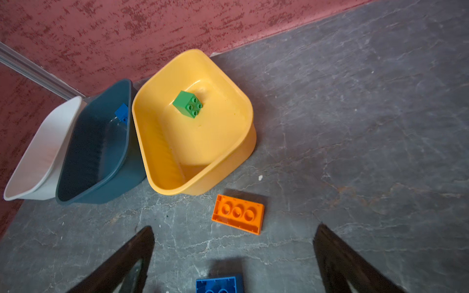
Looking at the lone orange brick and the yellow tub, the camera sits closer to the lone orange brick.
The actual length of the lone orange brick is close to 0.067 m.
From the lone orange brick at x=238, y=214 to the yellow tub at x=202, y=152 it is 0.114 m.
